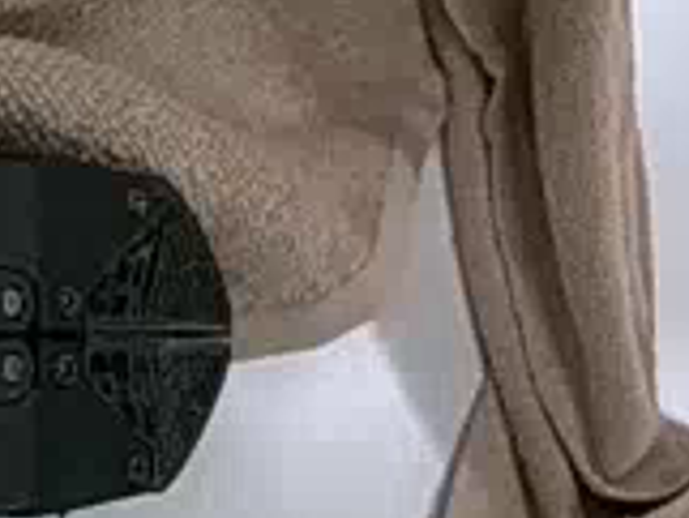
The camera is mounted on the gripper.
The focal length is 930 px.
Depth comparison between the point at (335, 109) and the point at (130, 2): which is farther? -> point at (335, 109)
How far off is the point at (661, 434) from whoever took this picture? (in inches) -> 12.9
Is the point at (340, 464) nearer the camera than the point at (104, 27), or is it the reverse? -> point at (104, 27)
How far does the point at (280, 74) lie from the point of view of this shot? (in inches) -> 9.9
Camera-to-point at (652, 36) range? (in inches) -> 18.3
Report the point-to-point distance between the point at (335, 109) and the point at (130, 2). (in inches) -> 2.5
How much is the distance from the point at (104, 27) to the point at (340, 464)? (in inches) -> 5.1
